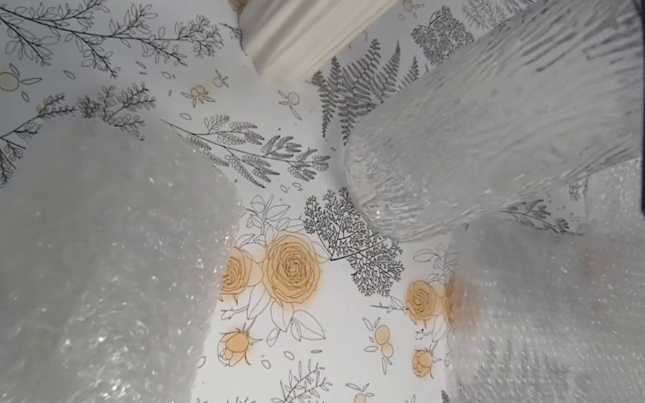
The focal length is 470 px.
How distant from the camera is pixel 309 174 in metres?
0.30

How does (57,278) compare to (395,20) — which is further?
(395,20)

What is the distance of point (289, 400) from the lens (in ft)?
0.86

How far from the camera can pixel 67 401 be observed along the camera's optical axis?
0.14 metres

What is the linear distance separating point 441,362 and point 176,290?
22.8 centimetres

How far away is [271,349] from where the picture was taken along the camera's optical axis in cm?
26.1

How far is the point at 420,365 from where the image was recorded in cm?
32.1

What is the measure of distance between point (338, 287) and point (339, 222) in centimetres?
3.9

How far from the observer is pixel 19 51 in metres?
0.22

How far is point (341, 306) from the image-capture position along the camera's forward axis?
29.5 centimetres

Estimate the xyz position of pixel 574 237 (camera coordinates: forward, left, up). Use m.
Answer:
(0.450, -0.229, -0.033)

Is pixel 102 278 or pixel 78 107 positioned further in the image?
pixel 78 107

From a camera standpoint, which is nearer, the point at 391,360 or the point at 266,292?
the point at 266,292

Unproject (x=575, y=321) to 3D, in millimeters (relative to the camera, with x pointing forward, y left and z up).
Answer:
(422, -218, -99)

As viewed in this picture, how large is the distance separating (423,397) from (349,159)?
0.16 metres

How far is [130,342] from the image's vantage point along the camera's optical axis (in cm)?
15.0

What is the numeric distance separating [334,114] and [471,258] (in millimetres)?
147

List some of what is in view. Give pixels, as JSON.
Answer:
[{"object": "clear glass vase", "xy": [513, 103]}]
